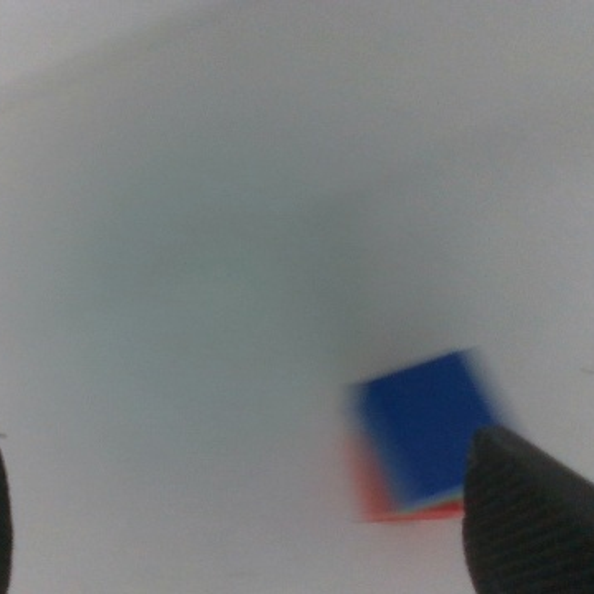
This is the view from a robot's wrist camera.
Q: Estimate how much forward motion is left before the fingertips come level with the blue cube near (428, 428). Give it in m.
A: roughly 0.144 m
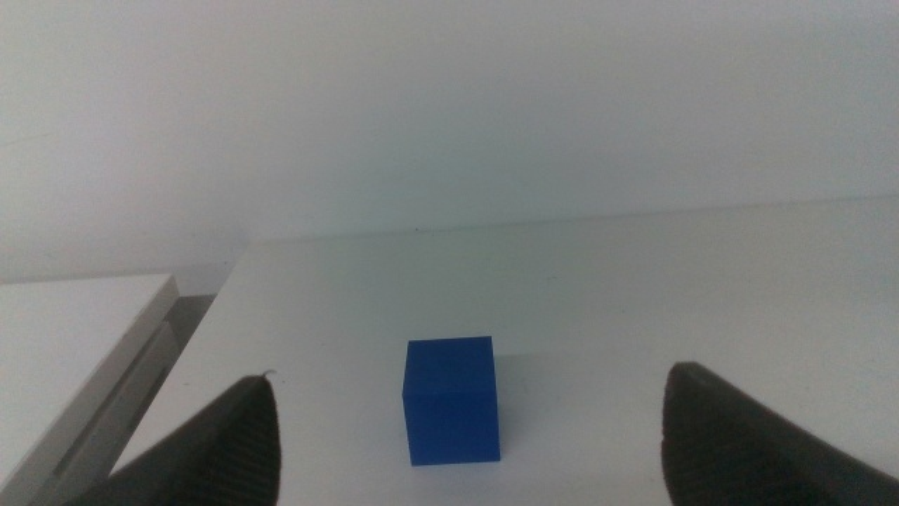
Q: Estimate how much forward motion is left before the fingertips come level with the blue cube. Give it in m.
A: roughly 0.187 m
